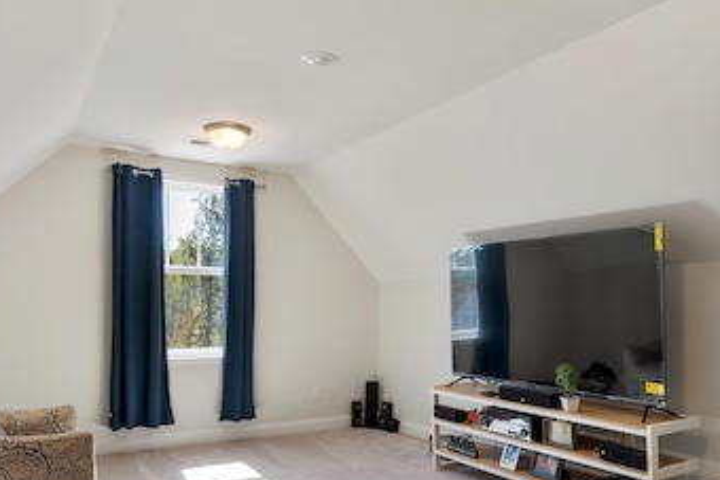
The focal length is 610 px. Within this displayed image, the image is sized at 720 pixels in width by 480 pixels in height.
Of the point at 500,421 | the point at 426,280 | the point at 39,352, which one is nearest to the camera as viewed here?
the point at 500,421

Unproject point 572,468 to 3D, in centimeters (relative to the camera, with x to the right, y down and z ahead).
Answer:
(131, 141, 369)

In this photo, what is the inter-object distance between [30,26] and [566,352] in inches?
123

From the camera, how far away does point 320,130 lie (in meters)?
4.28

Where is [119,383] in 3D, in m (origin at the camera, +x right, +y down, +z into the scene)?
(-1.89, 1.14, 4.71)

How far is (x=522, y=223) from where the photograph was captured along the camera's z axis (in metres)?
4.13

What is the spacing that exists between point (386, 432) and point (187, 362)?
1904 mm

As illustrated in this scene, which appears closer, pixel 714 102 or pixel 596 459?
pixel 714 102

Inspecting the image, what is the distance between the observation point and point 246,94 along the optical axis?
140 inches

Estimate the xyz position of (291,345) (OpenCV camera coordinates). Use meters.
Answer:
(-0.64, 1.00, 5.61)

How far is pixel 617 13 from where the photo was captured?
2.59 meters

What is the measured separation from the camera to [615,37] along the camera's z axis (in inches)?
108

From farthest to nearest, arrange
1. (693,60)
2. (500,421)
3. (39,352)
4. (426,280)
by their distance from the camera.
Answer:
1. (426,280)
2. (39,352)
3. (500,421)
4. (693,60)

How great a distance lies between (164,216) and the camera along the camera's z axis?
512 centimetres

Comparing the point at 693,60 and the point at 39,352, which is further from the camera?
the point at 39,352

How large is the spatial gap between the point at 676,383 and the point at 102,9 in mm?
3359

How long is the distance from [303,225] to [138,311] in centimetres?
170

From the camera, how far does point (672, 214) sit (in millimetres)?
3290

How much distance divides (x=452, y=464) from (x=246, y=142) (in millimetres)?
2838

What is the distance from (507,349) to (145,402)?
288 cm

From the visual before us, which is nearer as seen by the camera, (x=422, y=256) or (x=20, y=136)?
(x=20, y=136)

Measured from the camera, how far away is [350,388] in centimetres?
587

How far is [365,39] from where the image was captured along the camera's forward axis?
2843 mm
